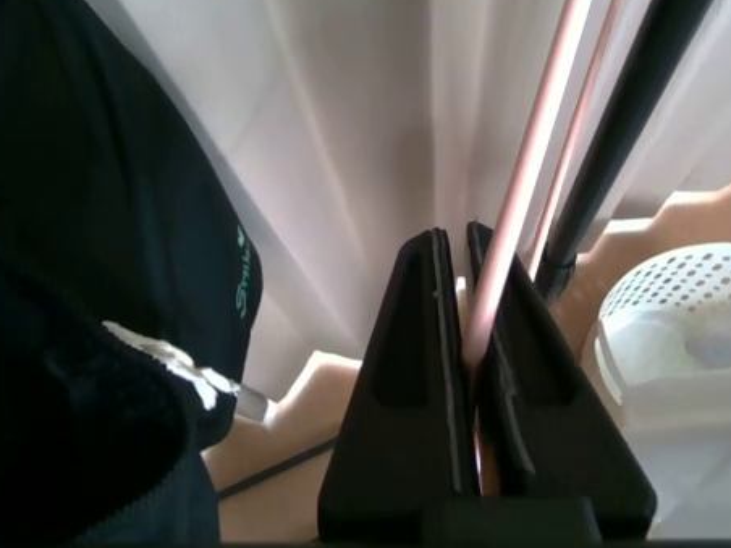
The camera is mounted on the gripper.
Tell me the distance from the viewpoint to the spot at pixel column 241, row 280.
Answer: 55.7 cm
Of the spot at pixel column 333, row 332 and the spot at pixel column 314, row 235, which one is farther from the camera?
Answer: The spot at pixel column 333, row 332
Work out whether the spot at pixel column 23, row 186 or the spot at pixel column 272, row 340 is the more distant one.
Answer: The spot at pixel column 272, row 340
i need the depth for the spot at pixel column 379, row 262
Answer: 94.1 cm
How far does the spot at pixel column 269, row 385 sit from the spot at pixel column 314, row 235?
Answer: 48.3 cm
